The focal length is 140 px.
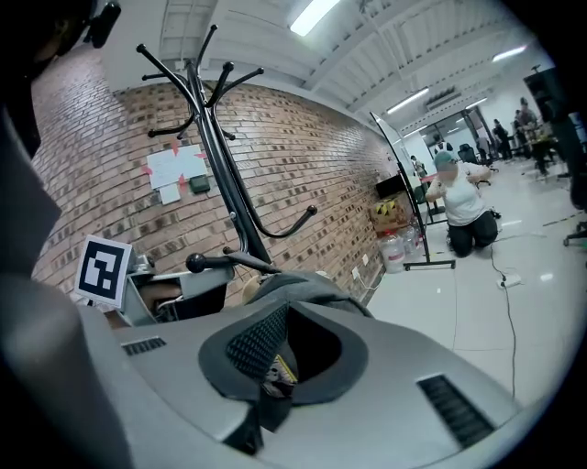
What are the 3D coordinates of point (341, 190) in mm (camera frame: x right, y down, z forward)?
(445, -399, 1202)

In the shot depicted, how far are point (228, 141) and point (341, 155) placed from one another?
3.818 ft

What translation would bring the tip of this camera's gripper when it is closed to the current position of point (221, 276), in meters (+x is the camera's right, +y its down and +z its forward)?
(-0.084, 0.001, 0.053)

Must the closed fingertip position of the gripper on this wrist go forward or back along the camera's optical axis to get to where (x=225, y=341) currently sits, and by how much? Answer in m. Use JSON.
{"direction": "back", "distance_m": 0.056}

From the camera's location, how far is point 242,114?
76.9 cm

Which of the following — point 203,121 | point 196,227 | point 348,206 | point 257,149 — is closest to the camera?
point 203,121

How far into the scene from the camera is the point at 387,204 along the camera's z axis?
1.252 metres

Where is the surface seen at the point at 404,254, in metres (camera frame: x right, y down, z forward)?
(1.242, 0.234, 1.302)

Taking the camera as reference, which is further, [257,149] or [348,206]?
[348,206]

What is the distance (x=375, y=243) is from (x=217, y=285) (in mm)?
1614

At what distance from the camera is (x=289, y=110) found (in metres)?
1.043

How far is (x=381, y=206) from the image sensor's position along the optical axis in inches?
51.51

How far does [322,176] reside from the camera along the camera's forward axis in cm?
108.8

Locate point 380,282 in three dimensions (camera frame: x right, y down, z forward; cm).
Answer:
(97.2, 55.2, 135.4)

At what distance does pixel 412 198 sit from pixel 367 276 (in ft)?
2.745

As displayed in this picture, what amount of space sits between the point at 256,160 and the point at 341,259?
36.52 inches

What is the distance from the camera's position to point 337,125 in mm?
1521

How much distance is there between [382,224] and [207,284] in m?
1.638

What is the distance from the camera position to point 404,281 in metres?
1.156

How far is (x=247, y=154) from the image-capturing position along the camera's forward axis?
2.456ft

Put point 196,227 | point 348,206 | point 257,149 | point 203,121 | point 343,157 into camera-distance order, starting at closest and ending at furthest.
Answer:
point 203,121 < point 196,227 < point 257,149 < point 348,206 < point 343,157

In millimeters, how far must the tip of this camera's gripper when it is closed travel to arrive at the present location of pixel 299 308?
20

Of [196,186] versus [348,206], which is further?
[348,206]

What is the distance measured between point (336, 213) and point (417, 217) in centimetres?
78.7

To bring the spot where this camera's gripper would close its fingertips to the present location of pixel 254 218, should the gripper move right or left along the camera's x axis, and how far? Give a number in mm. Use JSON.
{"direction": "left", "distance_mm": 63}

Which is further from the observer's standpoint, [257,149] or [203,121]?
[257,149]

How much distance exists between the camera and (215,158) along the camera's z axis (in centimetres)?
22.6
